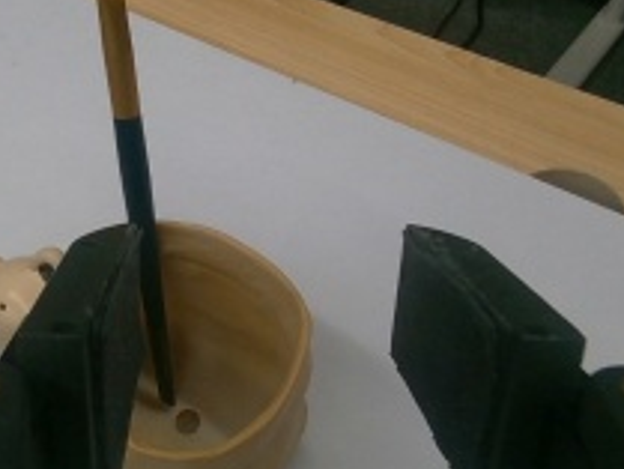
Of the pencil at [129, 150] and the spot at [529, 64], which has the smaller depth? pencil at [129, 150]
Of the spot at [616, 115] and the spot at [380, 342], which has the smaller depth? spot at [380, 342]
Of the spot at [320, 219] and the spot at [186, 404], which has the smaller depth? spot at [186, 404]
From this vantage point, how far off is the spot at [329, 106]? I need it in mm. 344
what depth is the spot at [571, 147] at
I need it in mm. 362
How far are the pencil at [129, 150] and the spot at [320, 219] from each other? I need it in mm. 140
